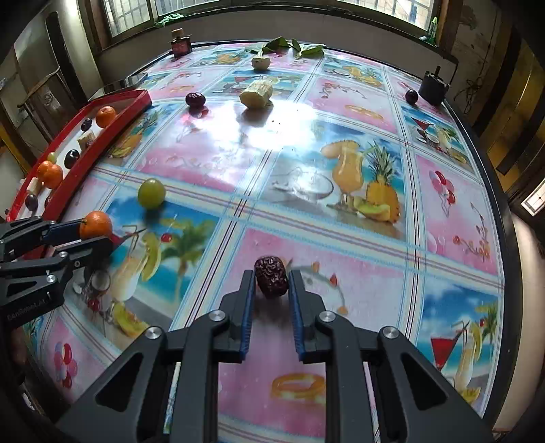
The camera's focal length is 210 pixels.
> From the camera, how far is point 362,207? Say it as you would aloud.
sixteen centimetres
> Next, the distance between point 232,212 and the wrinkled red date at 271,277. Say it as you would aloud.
six centimetres
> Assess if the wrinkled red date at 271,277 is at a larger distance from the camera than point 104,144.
no
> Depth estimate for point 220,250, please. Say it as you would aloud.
fourteen centimetres
